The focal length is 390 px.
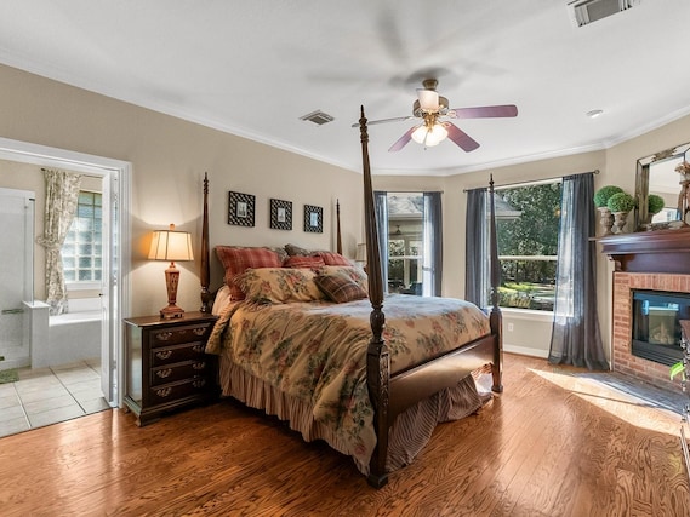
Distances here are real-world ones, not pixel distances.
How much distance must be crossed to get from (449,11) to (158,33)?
5.95 feet

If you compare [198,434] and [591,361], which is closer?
[198,434]

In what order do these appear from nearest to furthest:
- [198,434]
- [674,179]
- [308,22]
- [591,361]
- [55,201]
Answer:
1. [308,22]
2. [198,434]
3. [674,179]
4. [591,361]
5. [55,201]

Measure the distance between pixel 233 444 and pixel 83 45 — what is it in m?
2.91

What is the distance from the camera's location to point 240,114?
3761 millimetres

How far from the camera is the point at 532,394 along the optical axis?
357cm

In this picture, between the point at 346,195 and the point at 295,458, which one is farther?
the point at 346,195

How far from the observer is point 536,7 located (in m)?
2.20

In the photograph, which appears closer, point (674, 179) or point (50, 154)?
point (50, 154)

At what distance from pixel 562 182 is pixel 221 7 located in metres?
4.17

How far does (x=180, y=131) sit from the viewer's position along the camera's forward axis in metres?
3.72

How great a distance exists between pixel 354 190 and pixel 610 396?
386 centimetres

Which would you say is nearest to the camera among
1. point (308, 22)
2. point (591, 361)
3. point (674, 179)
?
point (308, 22)

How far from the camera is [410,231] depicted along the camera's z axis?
590 cm

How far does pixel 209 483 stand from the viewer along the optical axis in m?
2.33

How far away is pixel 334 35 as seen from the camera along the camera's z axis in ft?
8.18

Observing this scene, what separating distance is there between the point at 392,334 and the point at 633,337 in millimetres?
3125

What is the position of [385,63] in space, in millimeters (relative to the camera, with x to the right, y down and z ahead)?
(288, -1390, 2778)

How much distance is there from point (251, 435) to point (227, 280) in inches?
55.0

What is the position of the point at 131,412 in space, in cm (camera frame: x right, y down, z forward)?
(-173, 125, 325)

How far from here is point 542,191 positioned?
16.4 ft

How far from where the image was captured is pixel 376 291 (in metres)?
2.37

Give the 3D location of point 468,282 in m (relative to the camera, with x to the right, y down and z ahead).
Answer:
(1.73, 0.34, 5.41)
